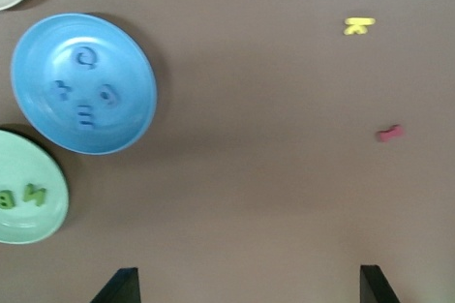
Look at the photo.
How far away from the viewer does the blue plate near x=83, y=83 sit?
It's 0.535 metres away.

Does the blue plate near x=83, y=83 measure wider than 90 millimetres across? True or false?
True.

